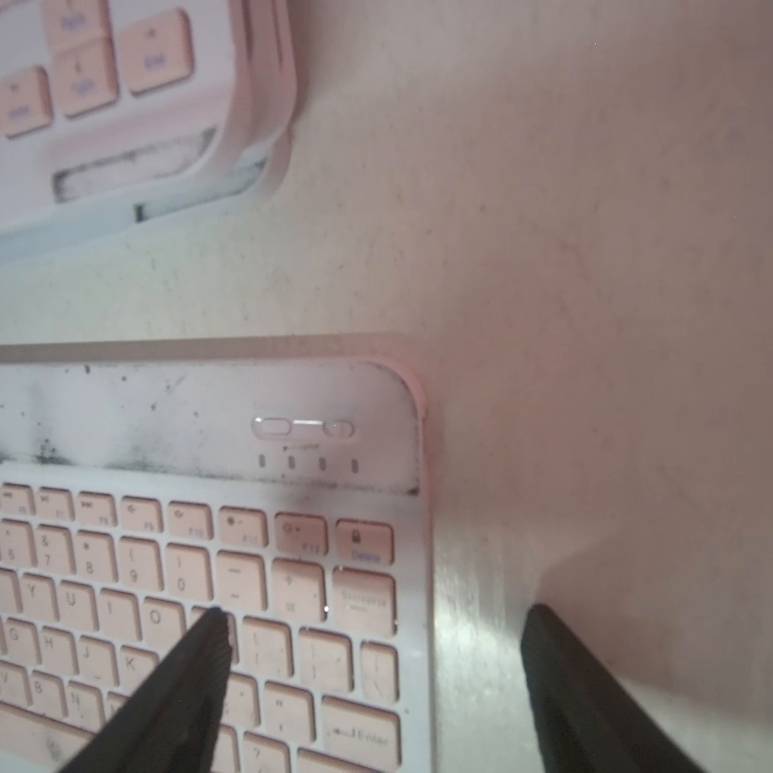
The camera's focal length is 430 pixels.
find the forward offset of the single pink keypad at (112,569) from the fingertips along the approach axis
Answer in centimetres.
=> 3.3 cm
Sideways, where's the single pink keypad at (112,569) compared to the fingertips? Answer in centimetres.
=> 8.2 cm left
